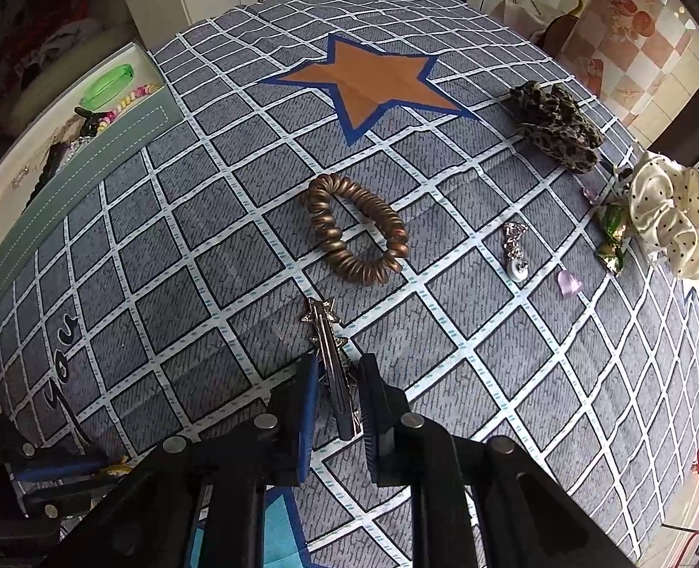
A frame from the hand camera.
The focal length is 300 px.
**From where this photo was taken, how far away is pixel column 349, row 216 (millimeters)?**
~152 mm

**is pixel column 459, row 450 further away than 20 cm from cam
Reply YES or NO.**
NO

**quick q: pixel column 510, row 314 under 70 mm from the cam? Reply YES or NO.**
NO

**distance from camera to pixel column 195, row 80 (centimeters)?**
~19.5 cm

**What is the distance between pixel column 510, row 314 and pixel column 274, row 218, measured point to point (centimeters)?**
~13.2 cm

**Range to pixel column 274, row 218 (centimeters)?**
~15.0 cm

